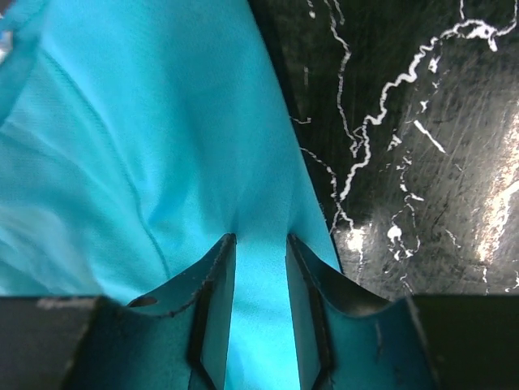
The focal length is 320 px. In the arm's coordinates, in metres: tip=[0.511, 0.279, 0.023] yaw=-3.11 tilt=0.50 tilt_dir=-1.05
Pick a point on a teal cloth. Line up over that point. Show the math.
Teal cloth: at (148, 144)
Where the gripper would land: (260, 236)
Gap right in the image ≈ -0.049 m
Gap up in the image ≈ 0.044 m
Image right, in the arm's axes = (cos(yaw), sin(yaw)) = (cos(-3.11), sin(-3.11)) = (-1.000, -0.032)
Image up, in the arm's axes = (-sin(yaw), cos(yaw)) = (0.032, -1.000)
Move = gap right * image right + gap up * image up = -0.049 * (-1.000, -0.032) + 0.044 * (0.032, -1.000) = (0.050, -0.042) m
New position = tip + move = (0.511, 0.279) + (0.050, -0.042) = (0.561, 0.237) m
Length of the move = sqrt(0.050^2 + (-0.042)^2) = 0.065 m
Lined up before moving (within 0.02 m)? 0.065 >= 0.02, so no
